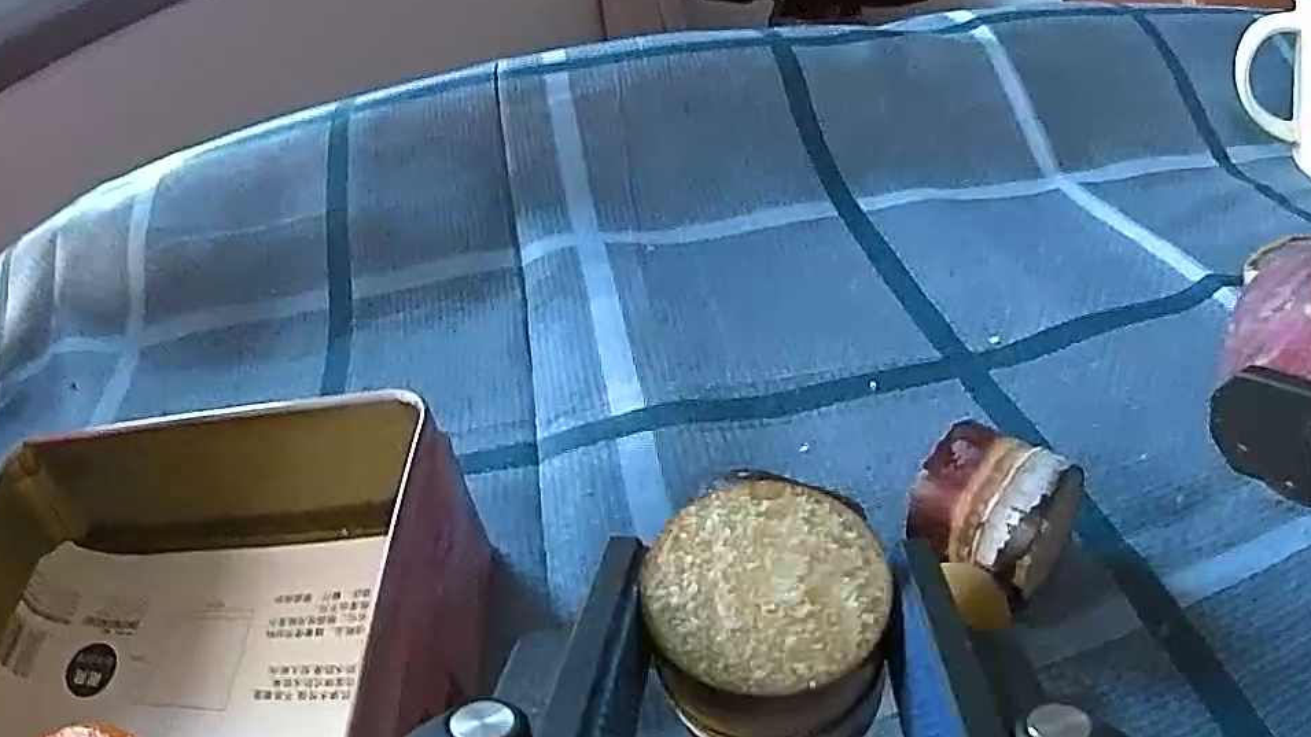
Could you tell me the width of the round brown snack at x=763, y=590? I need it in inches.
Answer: About 1.3 inches
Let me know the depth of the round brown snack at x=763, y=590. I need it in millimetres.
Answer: About 106 millimetres
